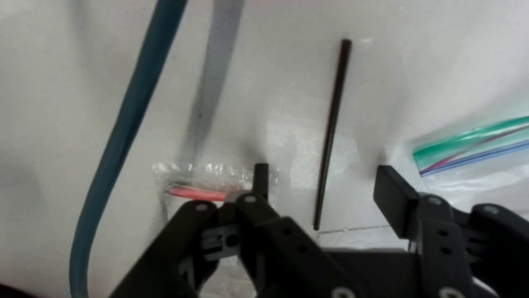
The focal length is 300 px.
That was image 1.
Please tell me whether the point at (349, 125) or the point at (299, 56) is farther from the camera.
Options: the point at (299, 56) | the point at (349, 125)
the point at (349, 125)
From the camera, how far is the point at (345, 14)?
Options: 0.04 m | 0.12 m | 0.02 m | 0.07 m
0.12 m
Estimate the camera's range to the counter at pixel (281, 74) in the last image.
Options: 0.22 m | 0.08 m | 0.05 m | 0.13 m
0.13 m
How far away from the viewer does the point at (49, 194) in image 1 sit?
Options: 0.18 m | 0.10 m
0.18 m
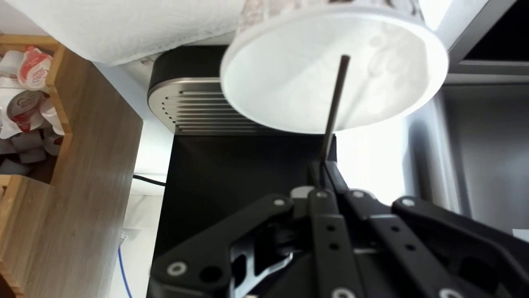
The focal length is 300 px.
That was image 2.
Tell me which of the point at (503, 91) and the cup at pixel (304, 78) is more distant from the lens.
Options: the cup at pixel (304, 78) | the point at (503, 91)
the point at (503, 91)
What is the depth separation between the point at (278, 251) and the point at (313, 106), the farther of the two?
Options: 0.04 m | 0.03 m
0.04 m
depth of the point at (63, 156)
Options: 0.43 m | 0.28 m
0.28 m
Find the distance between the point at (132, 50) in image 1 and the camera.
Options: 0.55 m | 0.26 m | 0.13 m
0.13 m
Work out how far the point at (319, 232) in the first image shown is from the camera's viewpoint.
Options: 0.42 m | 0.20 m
0.20 m
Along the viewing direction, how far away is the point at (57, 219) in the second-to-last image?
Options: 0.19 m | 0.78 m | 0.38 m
0.19 m
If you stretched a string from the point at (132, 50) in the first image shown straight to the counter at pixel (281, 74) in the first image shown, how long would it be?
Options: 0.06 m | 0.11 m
0.06 m
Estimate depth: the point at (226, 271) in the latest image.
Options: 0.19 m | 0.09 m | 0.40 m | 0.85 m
0.09 m
